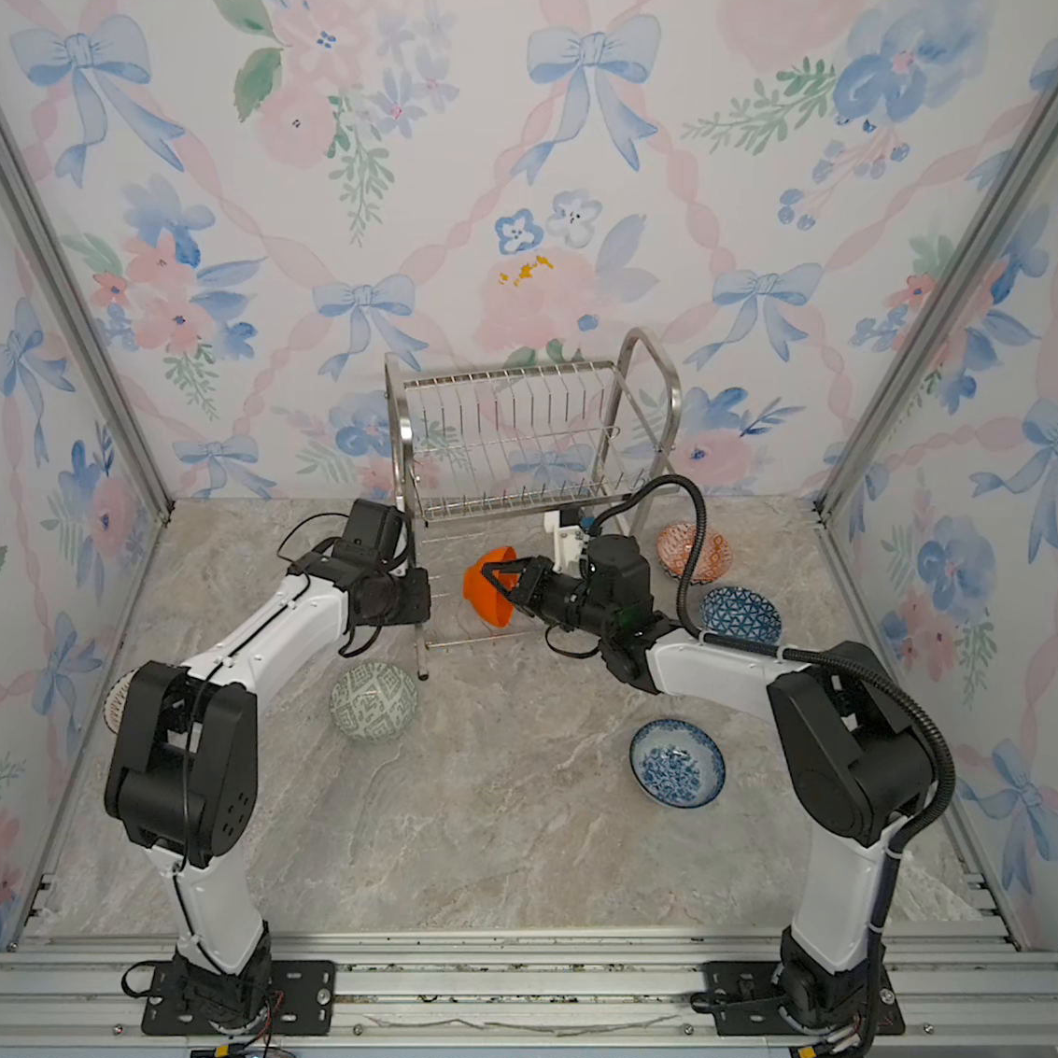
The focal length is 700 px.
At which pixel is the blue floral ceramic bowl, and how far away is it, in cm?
(675, 763), 91.5 cm
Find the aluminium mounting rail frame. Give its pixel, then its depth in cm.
(409, 1028), 74.3 cm
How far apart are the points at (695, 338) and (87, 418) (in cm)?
91.7
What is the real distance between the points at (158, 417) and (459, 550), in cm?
53.1
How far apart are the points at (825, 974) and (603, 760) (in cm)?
34.6
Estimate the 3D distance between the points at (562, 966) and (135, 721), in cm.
56.8
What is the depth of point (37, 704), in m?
0.908
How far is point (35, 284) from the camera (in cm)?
90.4
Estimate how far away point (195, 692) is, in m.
0.519
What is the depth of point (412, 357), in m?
1.049
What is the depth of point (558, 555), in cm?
84.7
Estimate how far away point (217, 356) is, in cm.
104.1
